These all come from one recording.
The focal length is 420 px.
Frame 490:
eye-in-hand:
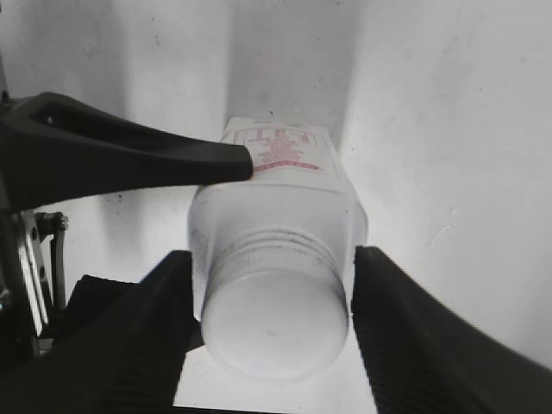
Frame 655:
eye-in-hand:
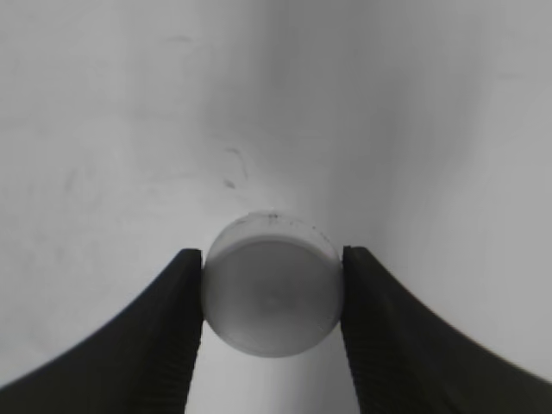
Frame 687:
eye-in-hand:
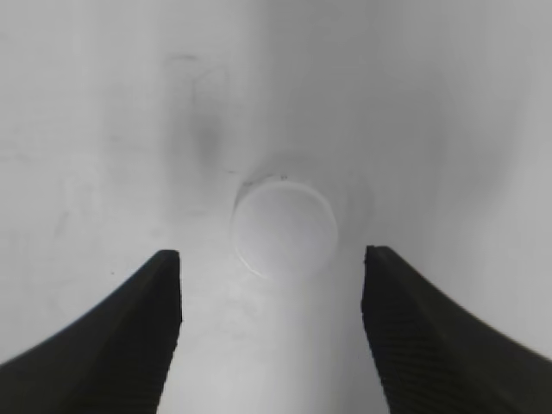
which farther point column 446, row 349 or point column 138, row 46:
point column 138, row 46
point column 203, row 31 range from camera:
140 mm
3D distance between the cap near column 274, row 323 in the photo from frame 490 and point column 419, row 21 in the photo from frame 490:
147 mm
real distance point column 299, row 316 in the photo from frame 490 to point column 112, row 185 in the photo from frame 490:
64 mm
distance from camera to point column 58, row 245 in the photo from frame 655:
186 mm
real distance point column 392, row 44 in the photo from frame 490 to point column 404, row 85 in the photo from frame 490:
20 mm
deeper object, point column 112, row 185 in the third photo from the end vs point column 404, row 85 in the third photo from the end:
point column 404, row 85 in the third photo from the end
